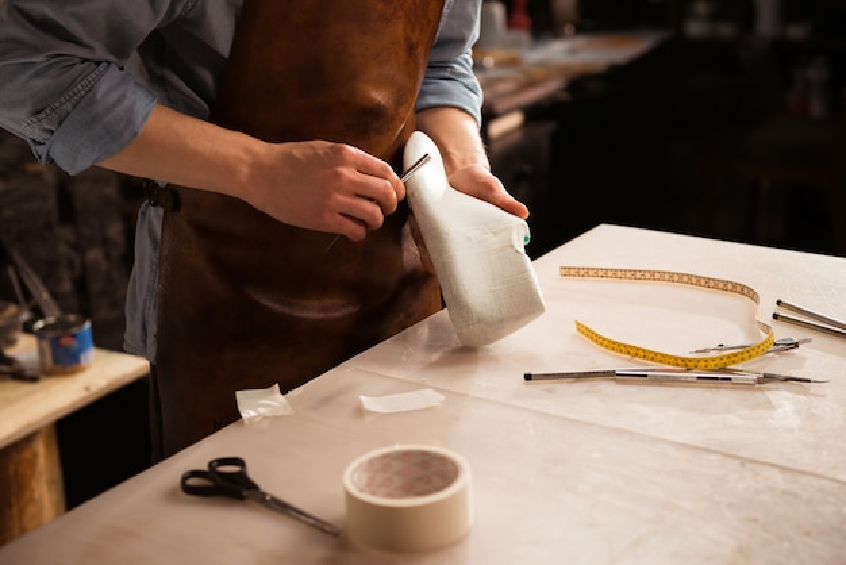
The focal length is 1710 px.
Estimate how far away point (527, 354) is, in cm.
178.5
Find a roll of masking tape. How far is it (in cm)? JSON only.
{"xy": [408, 499], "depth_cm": 143.5}
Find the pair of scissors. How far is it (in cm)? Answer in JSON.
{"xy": [242, 489], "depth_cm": 149.7}
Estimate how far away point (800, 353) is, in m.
1.767
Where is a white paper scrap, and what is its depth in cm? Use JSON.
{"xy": [403, 402], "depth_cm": 166.8}
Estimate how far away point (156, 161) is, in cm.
181.9
